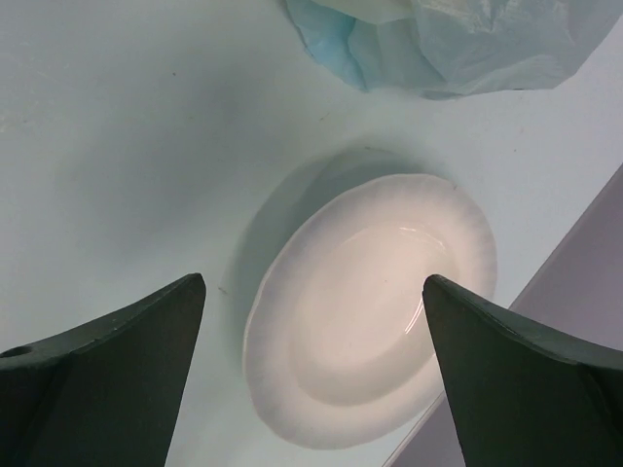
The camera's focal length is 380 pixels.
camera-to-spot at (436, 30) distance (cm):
15.5
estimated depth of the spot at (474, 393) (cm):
10.1
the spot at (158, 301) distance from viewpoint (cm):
11.0
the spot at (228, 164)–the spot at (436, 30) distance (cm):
13.0
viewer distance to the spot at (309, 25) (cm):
22.1
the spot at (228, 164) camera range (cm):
22.6
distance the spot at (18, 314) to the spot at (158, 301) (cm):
14.6
